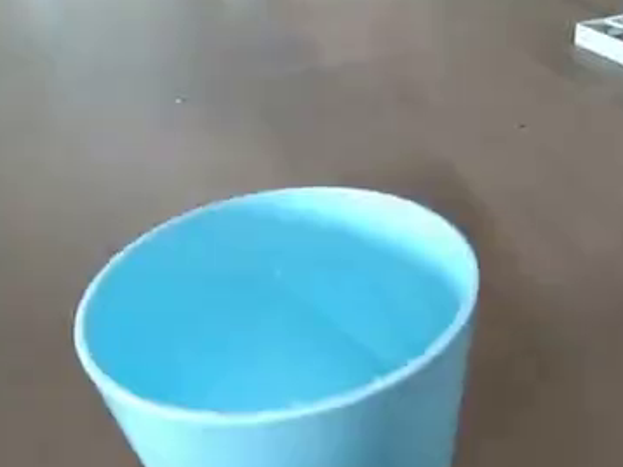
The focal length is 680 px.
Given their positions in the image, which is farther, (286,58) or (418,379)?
(286,58)

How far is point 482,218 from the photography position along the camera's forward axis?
0.307 m

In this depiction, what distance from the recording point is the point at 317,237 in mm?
161

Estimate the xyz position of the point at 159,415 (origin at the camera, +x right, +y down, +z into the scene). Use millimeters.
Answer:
(-24, 29, 107)

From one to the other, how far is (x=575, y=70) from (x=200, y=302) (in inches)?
15.30

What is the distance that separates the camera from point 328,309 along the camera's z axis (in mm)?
168

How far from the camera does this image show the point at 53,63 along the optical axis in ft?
2.140

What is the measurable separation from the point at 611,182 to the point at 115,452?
0.253 meters

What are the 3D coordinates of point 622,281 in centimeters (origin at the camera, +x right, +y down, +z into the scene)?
(11.9, 1.8, 25.2)

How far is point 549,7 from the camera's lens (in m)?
0.616

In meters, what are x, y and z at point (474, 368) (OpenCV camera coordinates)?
(0.055, 0.045, 0.221)

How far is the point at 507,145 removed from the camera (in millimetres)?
373

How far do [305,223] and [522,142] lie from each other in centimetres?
25.1

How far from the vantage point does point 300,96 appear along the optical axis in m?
0.487

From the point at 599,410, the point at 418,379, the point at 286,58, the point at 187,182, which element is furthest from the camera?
the point at 286,58

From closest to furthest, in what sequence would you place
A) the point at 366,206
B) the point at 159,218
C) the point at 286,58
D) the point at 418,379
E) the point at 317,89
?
1. the point at 418,379
2. the point at 366,206
3. the point at 159,218
4. the point at 317,89
5. the point at 286,58

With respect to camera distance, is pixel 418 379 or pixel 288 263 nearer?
pixel 418 379

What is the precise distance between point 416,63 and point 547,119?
15.0 cm

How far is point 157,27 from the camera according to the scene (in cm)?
73.1

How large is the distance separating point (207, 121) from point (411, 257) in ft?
1.116

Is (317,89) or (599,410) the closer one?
(599,410)

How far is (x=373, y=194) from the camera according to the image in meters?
0.152

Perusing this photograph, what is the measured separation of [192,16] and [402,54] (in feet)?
0.995
